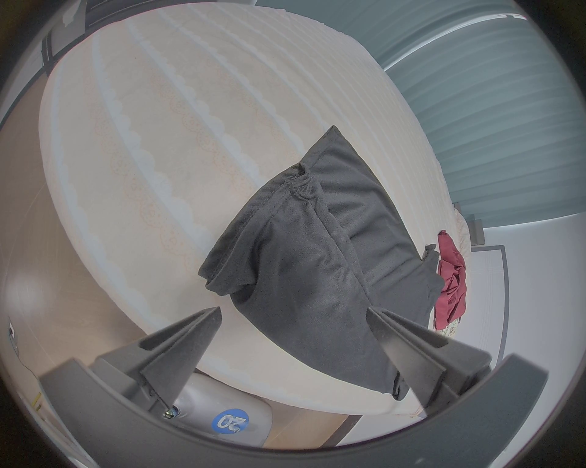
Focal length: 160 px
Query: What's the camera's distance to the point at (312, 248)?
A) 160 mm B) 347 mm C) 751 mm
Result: A) 160 mm
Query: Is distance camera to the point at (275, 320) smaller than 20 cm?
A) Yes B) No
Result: A) Yes
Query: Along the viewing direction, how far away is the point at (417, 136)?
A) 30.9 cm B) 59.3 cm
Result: B) 59.3 cm
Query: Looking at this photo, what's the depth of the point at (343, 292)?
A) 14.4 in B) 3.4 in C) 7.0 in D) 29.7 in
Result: C) 7.0 in
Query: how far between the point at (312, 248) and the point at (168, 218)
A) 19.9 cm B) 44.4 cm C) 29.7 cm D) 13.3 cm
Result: D) 13.3 cm
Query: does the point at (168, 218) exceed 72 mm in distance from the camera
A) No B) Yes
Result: B) Yes
